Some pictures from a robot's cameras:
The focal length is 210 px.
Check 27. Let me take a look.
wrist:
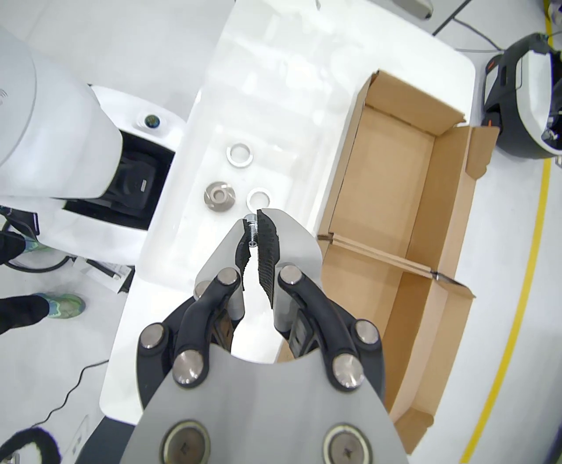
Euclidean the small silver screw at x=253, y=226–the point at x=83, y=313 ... 125.2cm
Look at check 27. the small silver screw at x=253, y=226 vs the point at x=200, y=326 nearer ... The point at x=200, y=326
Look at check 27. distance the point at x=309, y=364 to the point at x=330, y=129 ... 44.2cm
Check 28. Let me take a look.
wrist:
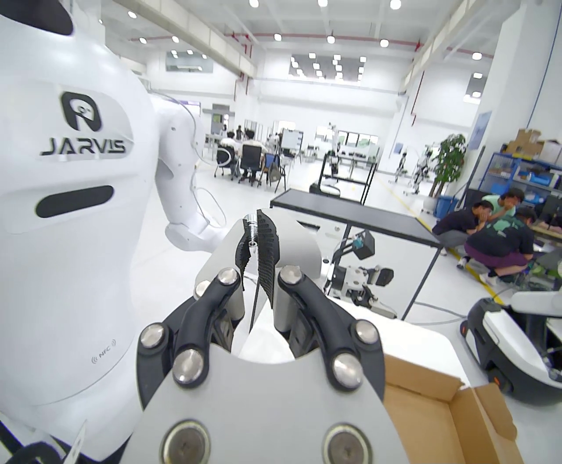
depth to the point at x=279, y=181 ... 530.4cm
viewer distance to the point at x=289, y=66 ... 635.6cm
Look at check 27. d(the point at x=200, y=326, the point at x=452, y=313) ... 66.8cm
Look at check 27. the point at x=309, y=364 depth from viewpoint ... 5.9cm
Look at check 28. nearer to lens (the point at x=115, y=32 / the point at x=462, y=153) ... The point at x=462, y=153
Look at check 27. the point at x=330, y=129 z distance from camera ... 42.1cm
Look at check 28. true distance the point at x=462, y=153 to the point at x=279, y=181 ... 383.5cm
